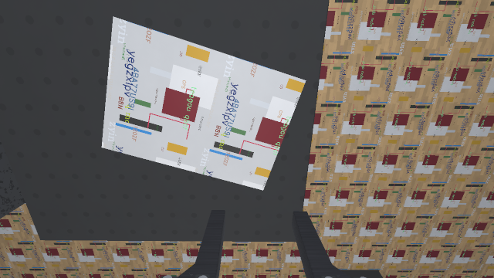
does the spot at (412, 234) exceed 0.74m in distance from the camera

Yes

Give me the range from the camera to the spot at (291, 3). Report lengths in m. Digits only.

0.30

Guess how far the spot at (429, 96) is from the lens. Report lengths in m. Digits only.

1.28

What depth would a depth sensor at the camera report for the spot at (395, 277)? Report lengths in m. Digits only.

1.79

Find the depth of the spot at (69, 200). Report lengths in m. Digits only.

0.40

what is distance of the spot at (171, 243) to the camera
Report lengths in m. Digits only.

1.65

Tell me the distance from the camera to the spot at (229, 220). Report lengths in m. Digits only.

0.42

